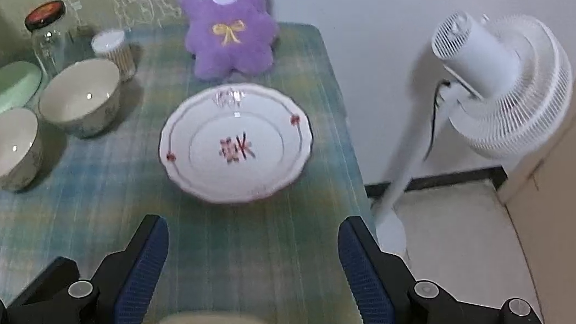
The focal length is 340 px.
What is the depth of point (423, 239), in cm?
102.4
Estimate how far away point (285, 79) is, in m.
0.493
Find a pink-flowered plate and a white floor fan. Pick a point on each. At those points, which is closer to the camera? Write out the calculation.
Pink-flowered plate: at (237, 142), depth ~ 41.3 cm
White floor fan: at (506, 97), depth ~ 46.1 cm
Comparison: 41.3 < 46.1
Closer to the camera: pink-flowered plate
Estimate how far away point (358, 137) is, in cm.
87.5
